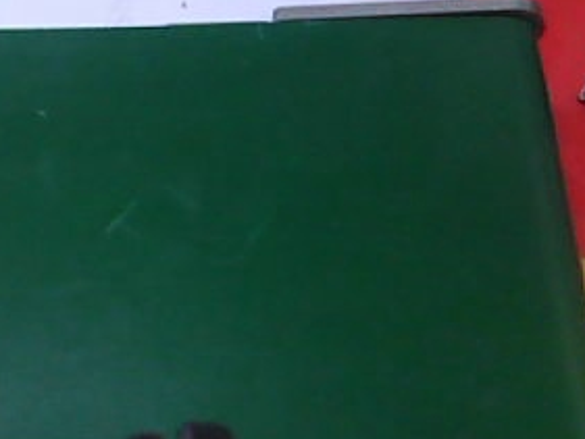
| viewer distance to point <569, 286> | 28.1 cm |
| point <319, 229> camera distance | 28.1 cm |
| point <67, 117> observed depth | 29.0 cm |
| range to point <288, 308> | 27.1 cm |
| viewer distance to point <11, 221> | 27.5 cm |
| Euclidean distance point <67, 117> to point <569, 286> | 14.4 cm |
